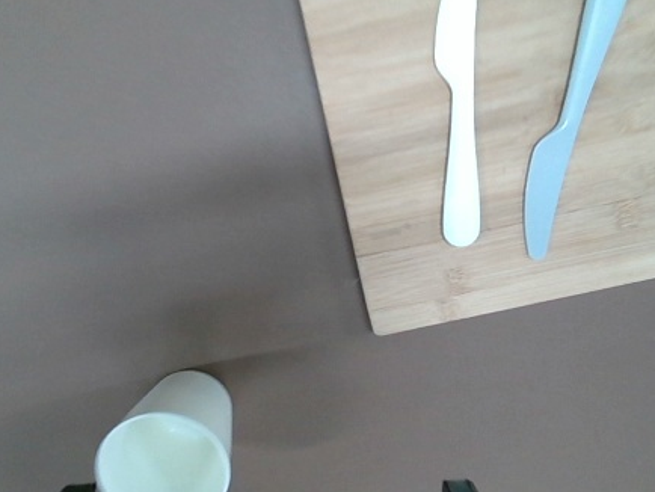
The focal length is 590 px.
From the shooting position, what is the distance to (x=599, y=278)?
0.375 metres

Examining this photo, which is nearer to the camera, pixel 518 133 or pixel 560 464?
pixel 518 133

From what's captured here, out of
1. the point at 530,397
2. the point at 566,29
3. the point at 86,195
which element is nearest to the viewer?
the point at 566,29

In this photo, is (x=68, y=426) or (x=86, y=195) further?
(x=68, y=426)

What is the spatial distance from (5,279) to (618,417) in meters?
0.432

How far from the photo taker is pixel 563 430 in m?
0.410

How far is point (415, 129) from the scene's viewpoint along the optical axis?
1.162ft

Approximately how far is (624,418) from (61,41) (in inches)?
17.57

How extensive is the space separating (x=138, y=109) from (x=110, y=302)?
5.05 inches

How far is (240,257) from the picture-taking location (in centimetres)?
38.1

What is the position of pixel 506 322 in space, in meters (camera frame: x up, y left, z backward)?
(-0.051, -0.119, -0.392)

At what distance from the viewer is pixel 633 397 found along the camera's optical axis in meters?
0.405

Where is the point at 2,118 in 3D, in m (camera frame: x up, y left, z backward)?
(0.079, 0.203, -0.360)

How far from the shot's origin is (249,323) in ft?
1.284

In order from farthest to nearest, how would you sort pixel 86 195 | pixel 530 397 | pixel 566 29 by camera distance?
pixel 530 397 → pixel 86 195 → pixel 566 29

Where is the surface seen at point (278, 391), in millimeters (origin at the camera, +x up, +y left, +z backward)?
(-102, 34, -402)

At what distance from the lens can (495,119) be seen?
13.94 inches

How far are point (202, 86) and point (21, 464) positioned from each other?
30.2cm

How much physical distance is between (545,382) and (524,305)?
6.0 cm

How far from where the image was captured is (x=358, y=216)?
1.196ft

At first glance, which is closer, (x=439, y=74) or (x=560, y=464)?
(x=439, y=74)

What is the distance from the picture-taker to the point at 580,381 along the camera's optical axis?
1.319ft

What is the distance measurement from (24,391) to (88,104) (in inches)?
8.09
